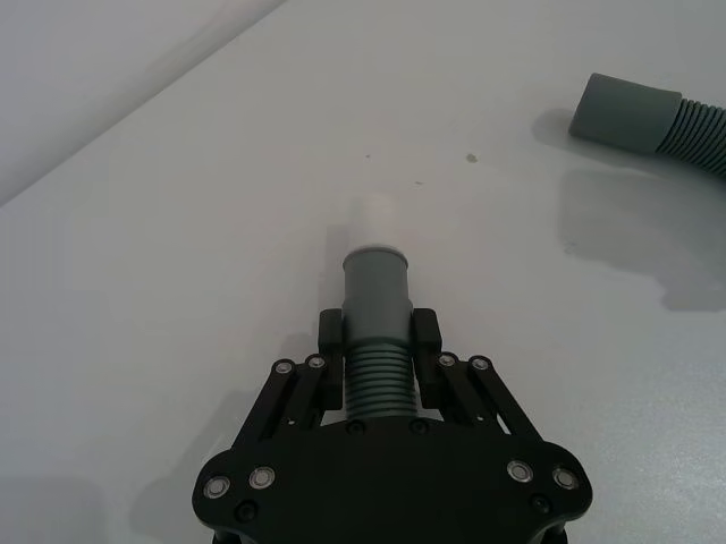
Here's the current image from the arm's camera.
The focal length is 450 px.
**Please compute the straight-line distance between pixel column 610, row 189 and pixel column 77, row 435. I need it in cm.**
25.0

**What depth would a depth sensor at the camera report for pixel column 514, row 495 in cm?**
8.6

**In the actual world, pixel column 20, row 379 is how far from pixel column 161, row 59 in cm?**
21.2

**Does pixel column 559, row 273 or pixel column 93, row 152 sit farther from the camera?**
pixel column 93, row 152

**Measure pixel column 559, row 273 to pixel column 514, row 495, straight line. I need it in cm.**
12.1

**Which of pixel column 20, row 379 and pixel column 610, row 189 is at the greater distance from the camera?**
pixel column 610, row 189

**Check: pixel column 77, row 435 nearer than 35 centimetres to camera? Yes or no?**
yes

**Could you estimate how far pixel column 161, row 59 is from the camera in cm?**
28.5

